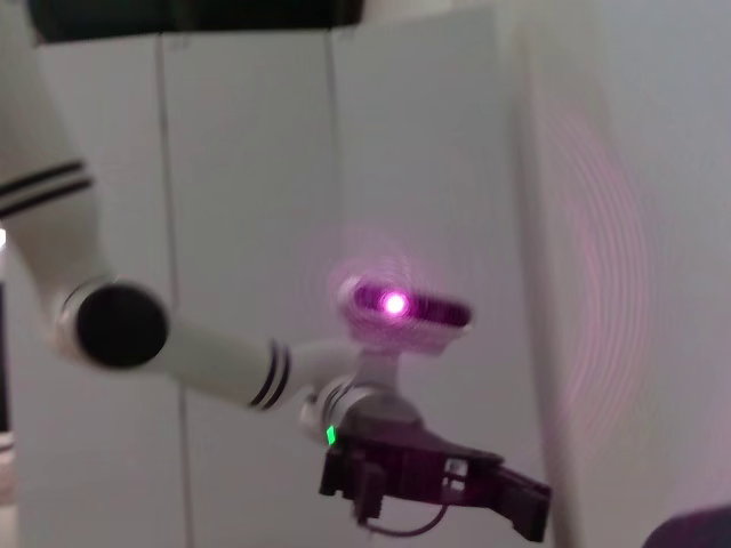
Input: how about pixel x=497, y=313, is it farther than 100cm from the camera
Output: Yes
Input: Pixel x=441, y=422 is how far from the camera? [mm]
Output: Maybe 1476mm.
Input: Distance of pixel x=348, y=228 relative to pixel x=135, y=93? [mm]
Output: Estimated: 604mm.
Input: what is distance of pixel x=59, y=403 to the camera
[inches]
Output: Somewhere near 62.3in.
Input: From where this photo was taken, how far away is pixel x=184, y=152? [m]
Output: Maybe 1.612m.
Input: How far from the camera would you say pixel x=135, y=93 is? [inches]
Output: It's 64.2in away.
